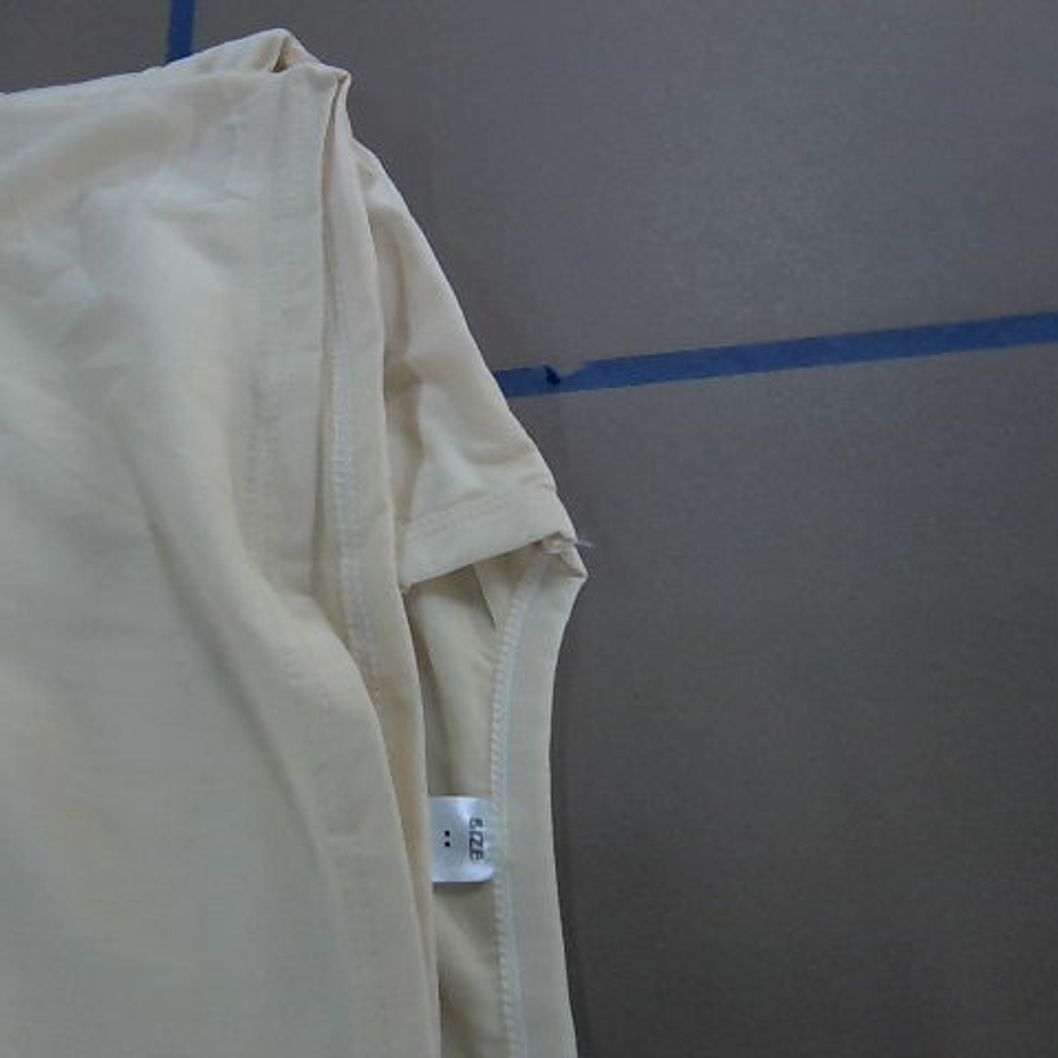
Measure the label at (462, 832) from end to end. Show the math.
Real span ≈ 2.1 cm
Opposite edges: (462, 796), (462, 882)
Apparent span = 882 − 796 = 86 px
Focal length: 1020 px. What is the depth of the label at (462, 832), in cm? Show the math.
Depth = focal length × real span / apparent span = 1020 × 2.1 / 86 = 24.9 cm
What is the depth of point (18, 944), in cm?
25.9
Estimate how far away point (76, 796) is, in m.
0.276
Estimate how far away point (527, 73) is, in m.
0.361
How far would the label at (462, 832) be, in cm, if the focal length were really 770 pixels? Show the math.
Depth = focal length × real span / apparent span = 770 × 2.1 / 86 = 18.8 cm
